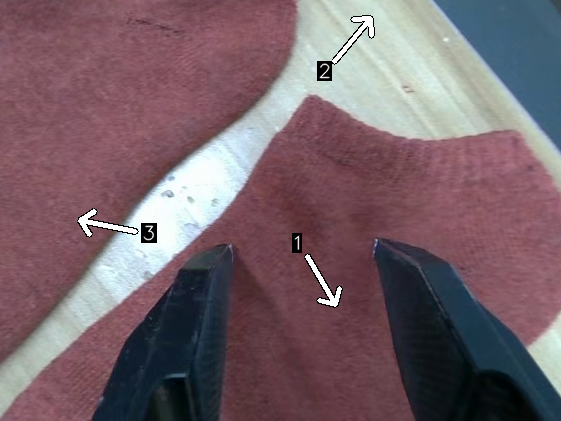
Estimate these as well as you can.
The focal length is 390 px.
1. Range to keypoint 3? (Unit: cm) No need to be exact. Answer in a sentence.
Its depth is about 12cm.
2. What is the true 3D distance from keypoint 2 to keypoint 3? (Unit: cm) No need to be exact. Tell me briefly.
Best guess: 12cm.
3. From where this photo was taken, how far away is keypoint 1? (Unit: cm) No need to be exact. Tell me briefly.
Maybe 11cm.
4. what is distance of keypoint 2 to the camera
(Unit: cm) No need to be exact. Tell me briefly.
About 14cm.
